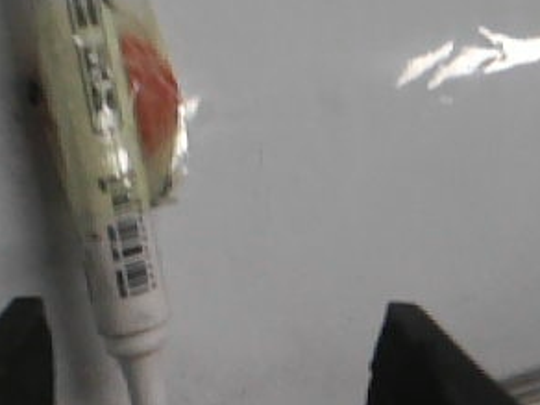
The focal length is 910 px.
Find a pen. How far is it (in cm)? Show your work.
Position in the image: (76, 41)
Edges: (52, 121), (132, 103)
Apparent size = √((132 − 52)² + (121 − 103)²) = 82 px
Actual size ≈ 1.6 cm
Distance = focal length × actual size ÷ apparent size = 910 × 1.6 ÷ 82 = 17.8 cm
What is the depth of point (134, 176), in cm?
17.9
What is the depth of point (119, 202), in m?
0.176
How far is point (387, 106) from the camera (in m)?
0.227
